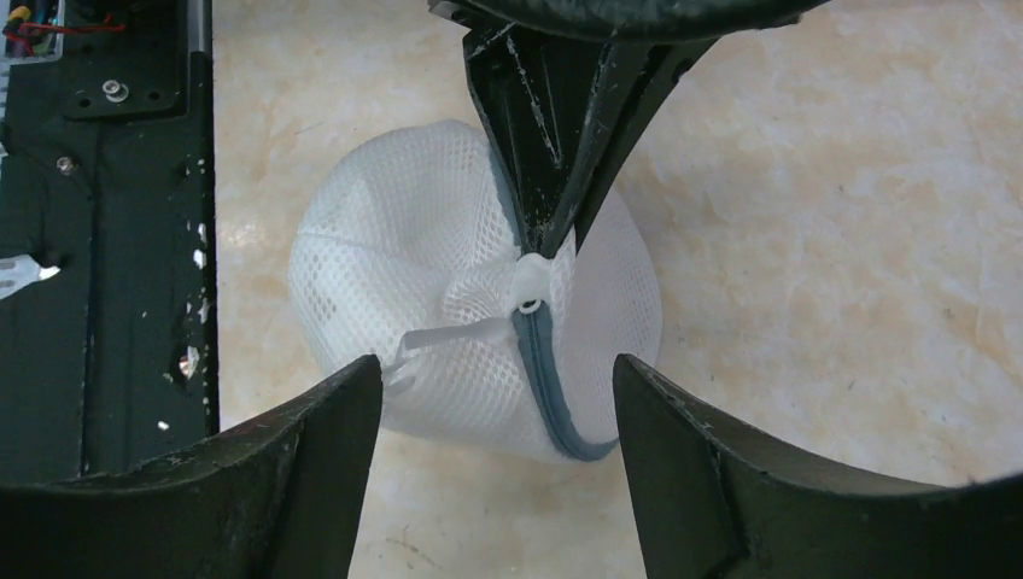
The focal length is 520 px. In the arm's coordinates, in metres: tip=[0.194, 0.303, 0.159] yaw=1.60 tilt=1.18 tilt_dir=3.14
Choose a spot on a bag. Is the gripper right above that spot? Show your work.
Bag: at (495, 326)
Going straight down, the gripper lands at: (490, 386)
Offset right in the picture ≈ 0.002 m
Offset up in the picture ≈ 0.021 m
Picture right, in the arm's axes = (cos(yaw), sin(yaw)) = (cos(1.60), sin(1.60)) = (-0.029, 1.000)
Picture up, in the arm's axes = (-sin(yaw), cos(yaw)) = (-1.000, -0.029)
Move = offset right × picture right + offset up × picture up = 0.002 × (-0.029, 1.000) + 0.021 × (-1.000, -0.029) = (-0.021, 0.001) m
Target = tip + move = (0.194, 0.303) + (-0.021, 0.001) = (0.173, 0.304) m
Length of the move = √((-0.021)² + 0.001²) = 0.021 m
Lined up (within 0.02 m)? 0.021 ≥ 0.02, so no
